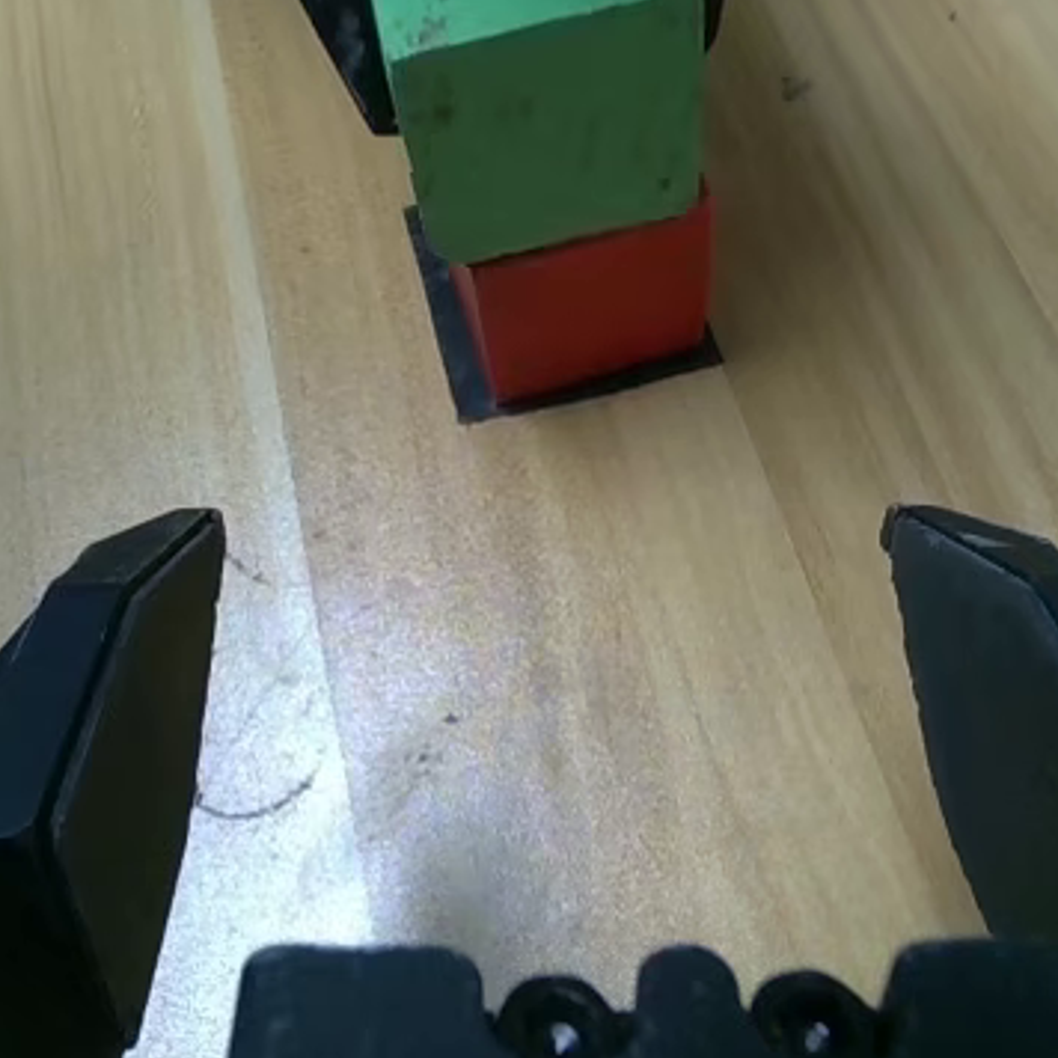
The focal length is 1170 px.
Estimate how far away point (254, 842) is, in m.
0.180
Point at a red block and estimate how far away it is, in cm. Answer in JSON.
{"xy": [563, 313], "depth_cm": 19.5}
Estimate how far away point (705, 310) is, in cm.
20.3
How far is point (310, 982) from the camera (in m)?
0.063
